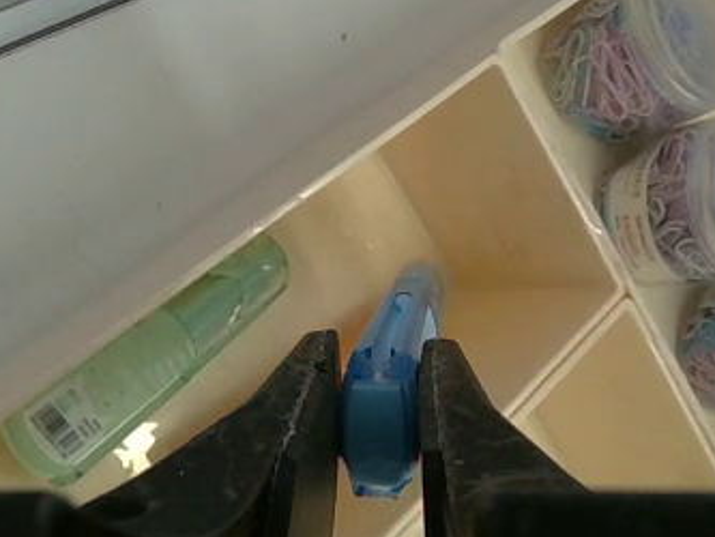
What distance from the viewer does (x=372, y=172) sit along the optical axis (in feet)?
0.88

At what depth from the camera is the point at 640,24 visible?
0.27m

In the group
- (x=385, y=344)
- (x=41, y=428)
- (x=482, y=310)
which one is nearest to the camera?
(x=385, y=344)

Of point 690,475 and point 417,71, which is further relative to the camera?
point 417,71

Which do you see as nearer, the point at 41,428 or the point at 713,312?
the point at 41,428

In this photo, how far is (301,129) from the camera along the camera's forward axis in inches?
10.32

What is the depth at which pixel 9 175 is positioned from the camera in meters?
0.22

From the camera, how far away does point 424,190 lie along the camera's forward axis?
26.2 centimetres

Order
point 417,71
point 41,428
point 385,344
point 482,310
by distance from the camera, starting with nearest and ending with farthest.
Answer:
point 385,344, point 41,428, point 482,310, point 417,71

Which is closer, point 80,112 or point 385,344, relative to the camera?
point 385,344

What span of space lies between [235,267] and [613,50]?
0.15 meters

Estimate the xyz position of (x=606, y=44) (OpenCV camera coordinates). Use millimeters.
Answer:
(85, -76, 281)

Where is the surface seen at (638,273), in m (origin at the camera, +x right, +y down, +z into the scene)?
(0.106, 0.002, 0.312)

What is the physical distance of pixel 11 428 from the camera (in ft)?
0.66

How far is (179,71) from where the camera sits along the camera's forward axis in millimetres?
245

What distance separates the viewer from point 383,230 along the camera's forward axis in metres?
0.27

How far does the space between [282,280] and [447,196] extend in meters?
0.06

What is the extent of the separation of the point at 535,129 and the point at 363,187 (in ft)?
0.23

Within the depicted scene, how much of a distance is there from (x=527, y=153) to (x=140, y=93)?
108mm

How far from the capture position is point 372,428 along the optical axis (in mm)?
131

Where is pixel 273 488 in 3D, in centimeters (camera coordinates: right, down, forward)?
(-0.8, 2.1, 8.3)

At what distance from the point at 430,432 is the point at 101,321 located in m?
0.10

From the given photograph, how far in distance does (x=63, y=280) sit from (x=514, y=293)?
0.13 metres
